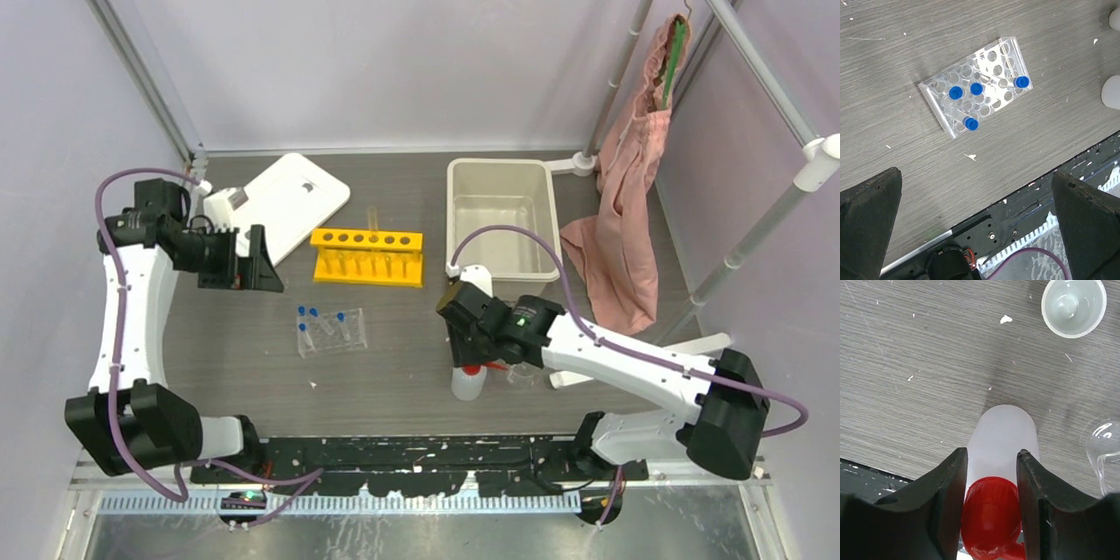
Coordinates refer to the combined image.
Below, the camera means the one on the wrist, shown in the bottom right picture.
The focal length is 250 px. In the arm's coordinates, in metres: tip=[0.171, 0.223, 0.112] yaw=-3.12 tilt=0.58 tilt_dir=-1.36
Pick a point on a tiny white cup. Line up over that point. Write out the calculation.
Tiny white cup: at (1074, 306)
Going straight down, the gripper lands at: (990, 453)
Gap right in the picture ≈ 0.057 m
Gap up in the picture ≈ 0.092 m
Picture right, in the arm's axes = (cos(yaw), sin(yaw)) = (cos(-3.12), sin(-3.12)) = (-1.000, -0.022)
Picture up, in the arm's axes = (-sin(yaw), cos(yaw)) = (0.022, -1.000)
Move = gap right * picture right + gap up * picture up = 0.057 * (-1.000, -0.022) + 0.092 * (0.022, -1.000) = (-0.055, -0.093) m
Goal = tip + move = (0.171, 0.223) + (-0.055, -0.093) = (0.116, 0.130) m
Distance to move = sqrt((-0.055)^2 + (-0.093)^2) = 0.108 m
Lined up to begin with (within 0.02 m)? 0.108 >= 0.02, so no
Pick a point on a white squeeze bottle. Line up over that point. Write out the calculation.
White squeeze bottle: at (1002, 434)
Going straight down, the gripper lands at: (990, 453)
Gap right in the picture ≈ 0.004 m
Gap up in the picture ≈ -0.001 m
Picture right, in the arm's axes = (cos(yaw), sin(yaw)) = (cos(-3.12), sin(-3.12)) = (-1.000, -0.022)
Picture up, in the arm's axes = (-sin(yaw), cos(yaw)) = (0.022, -1.000)
Move = gap right * picture right + gap up * picture up = 0.004 * (-1.000, -0.022) + (-0.001) * (0.022, -1.000) = (-0.004, 0.001) m
Goal = tip + move = (0.171, 0.223) + (-0.004, 0.001) = (0.167, 0.224) m
Distance to move = sqrt((-0.004)^2 + 0.001^2) = 0.004 m
Lined up to begin with (within 0.02 m)? 0.004 < 0.02, so yes
